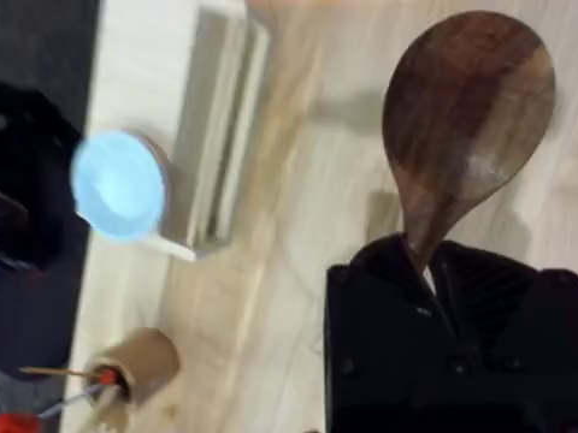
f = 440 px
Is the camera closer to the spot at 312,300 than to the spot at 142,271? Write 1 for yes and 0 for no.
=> 1
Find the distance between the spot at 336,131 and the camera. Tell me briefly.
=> The spot at 336,131 sits 13.3 inches from the camera.
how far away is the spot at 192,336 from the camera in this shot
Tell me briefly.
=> In camera coordinates, the spot at 192,336 has a depth of 16.3 inches.
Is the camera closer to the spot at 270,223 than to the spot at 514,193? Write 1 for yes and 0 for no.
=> 0
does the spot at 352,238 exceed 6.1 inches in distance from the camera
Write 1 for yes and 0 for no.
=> 1
